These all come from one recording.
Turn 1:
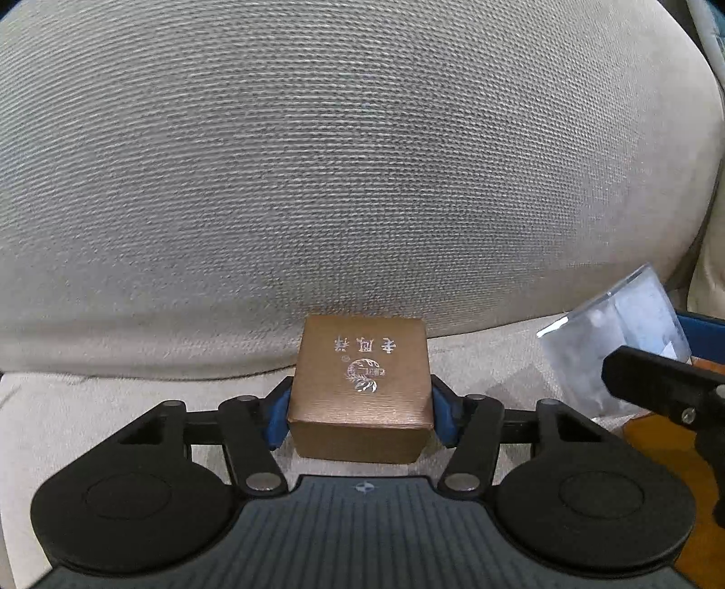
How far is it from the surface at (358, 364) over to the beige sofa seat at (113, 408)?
0.138 m

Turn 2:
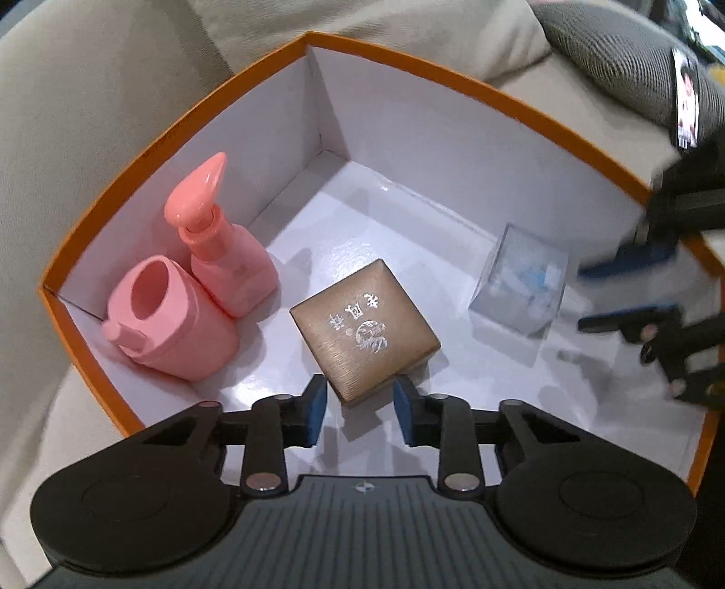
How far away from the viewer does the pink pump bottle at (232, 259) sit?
0.173 m

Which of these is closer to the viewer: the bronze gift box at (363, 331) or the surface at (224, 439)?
The surface at (224, 439)

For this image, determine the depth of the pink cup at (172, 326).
0.146 m

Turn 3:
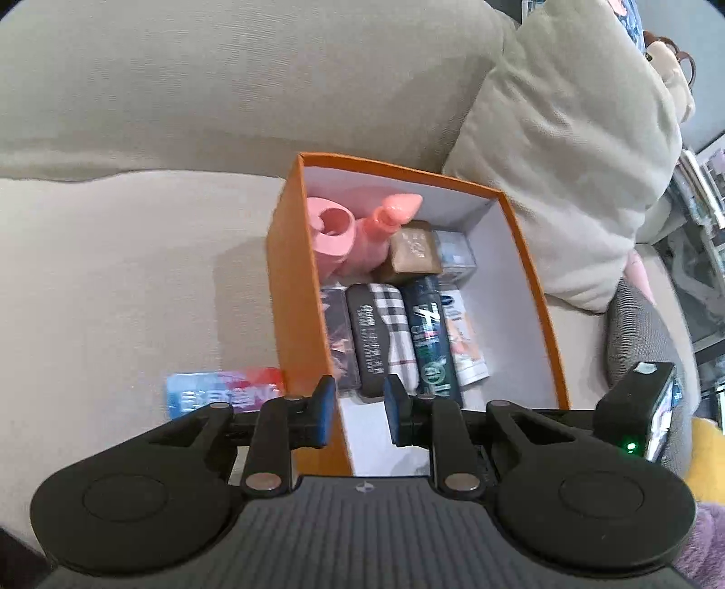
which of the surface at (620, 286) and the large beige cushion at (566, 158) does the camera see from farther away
The surface at (620, 286)

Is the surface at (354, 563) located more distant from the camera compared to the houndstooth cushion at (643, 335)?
No

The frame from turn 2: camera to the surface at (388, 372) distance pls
0.148 m

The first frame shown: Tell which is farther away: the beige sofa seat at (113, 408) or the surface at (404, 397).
The beige sofa seat at (113, 408)

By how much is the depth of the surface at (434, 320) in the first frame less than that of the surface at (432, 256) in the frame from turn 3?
0.153 m

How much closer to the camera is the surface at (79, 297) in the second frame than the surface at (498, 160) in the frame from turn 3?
0.213 m

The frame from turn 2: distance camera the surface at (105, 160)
0.206 m

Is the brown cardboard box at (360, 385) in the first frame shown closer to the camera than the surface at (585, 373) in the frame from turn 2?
Yes

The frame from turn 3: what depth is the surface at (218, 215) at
0.311 m

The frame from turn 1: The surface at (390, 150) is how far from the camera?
0.115 m

